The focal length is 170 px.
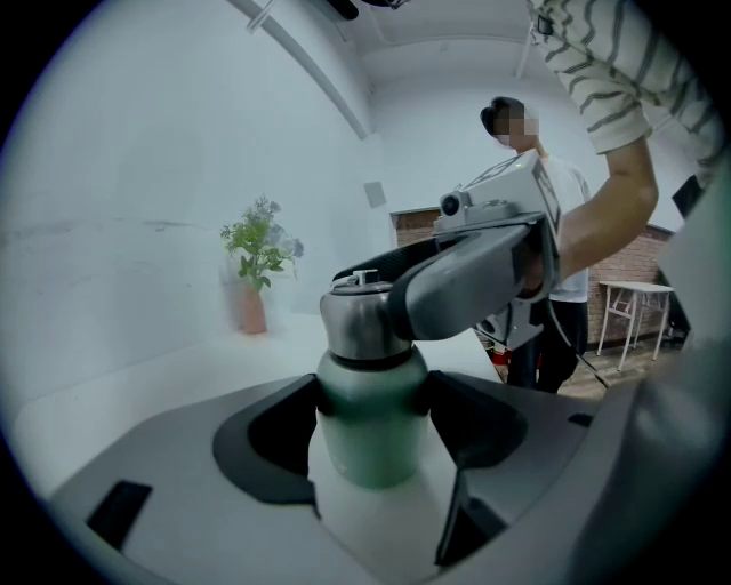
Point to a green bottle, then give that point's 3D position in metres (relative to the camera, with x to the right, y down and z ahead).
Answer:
(372, 445), at (0.003, 0.095, 0.085)

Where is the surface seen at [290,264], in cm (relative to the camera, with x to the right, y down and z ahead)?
(-29.1, -9.9, 61.5)

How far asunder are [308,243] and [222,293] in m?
0.419

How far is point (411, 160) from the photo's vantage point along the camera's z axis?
1324 millimetres

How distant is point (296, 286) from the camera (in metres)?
0.648

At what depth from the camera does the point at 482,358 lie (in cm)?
23.3

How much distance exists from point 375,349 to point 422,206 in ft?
5.140

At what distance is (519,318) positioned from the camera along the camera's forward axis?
10.3 centimetres

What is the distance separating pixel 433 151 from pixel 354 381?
6.060 feet

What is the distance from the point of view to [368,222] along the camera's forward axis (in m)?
1.416

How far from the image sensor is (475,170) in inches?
45.88

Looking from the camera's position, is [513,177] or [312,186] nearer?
[513,177]

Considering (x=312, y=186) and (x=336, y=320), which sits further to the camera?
(x=312, y=186)

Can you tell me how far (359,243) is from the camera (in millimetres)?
1229

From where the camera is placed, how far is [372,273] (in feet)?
0.327

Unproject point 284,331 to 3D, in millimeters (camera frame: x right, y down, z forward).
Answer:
(-213, 106, 412)

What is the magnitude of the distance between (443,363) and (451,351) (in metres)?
0.044

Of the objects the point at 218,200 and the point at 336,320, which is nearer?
the point at 336,320
